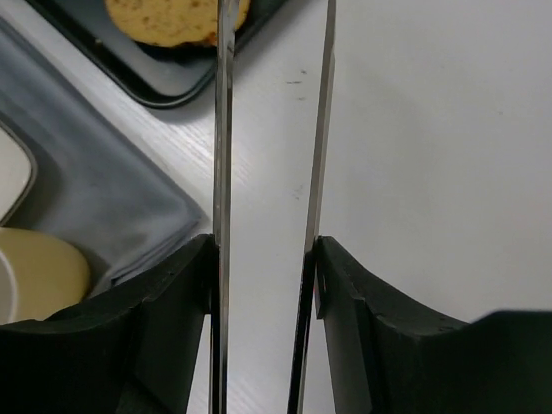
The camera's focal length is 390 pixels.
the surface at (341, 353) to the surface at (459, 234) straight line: 23.5 cm
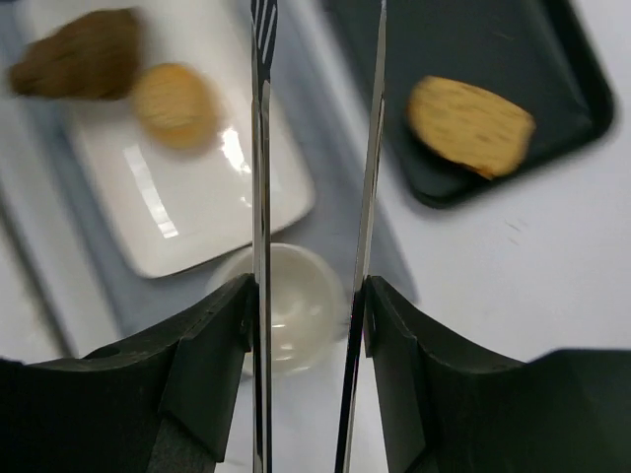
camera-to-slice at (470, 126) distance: 35.0 cm
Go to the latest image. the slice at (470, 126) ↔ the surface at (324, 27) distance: 16.4 cm
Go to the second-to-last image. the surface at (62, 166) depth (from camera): 30.9 cm
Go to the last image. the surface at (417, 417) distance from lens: 6.8 cm
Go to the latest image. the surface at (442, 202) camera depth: 34.6 cm
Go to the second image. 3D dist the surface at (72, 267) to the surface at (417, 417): 32.8 cm
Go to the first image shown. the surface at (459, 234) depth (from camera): 29.7 cm
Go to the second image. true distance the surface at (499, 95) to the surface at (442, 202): 13.6 cm
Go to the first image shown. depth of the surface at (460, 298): 29.5 cm
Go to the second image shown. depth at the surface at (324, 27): 36.1 cm
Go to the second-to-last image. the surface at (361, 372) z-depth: 7.1 cm
